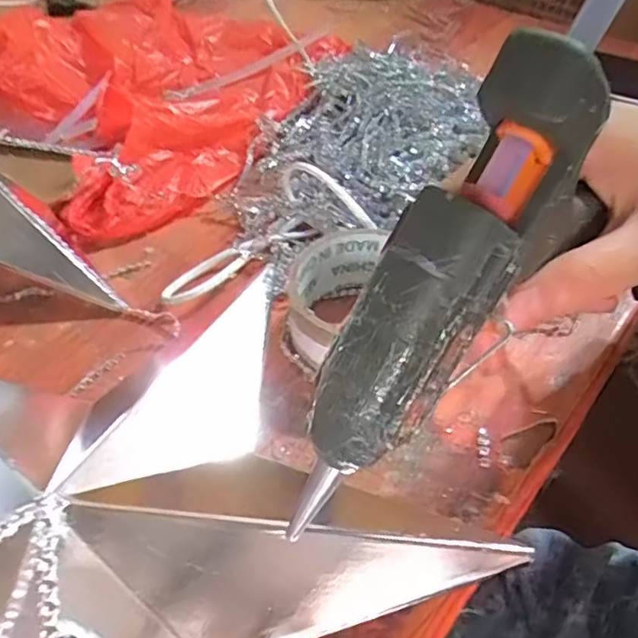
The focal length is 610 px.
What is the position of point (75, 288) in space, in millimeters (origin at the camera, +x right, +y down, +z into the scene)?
(-147, -18, 371)

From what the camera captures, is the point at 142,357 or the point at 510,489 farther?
the point at 142,357

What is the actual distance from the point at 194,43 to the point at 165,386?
44.3 centimetres

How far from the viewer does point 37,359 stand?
0.353 m

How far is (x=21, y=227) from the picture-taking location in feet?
1.214

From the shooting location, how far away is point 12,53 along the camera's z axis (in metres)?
0.517

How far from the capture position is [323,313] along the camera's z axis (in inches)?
14.64

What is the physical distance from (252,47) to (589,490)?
0.656 metres

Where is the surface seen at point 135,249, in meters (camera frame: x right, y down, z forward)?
(-0.125, -0.047, 0.416)

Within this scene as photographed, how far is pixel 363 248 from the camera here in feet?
1.172

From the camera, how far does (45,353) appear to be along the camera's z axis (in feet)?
1.169

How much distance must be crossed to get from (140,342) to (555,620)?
0.312 m

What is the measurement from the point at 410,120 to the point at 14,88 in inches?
12.52

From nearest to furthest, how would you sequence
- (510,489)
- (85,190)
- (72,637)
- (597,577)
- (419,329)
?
(419,329), (72,637), (510,489), (597,577), (85,190)

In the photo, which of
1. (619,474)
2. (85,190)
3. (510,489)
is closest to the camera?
(510,489)

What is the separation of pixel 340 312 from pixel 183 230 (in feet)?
0.446

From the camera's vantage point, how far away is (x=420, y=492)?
28.2 centimetres

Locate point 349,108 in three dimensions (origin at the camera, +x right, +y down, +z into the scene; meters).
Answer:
(0.026, -0.173, 0.512)

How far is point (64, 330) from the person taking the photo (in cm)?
36.7

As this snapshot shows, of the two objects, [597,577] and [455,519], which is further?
[597,577]

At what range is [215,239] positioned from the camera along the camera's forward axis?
0.425 meters

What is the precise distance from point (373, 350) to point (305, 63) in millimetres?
519

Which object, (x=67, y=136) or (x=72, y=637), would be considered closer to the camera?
(x=72, y=637)
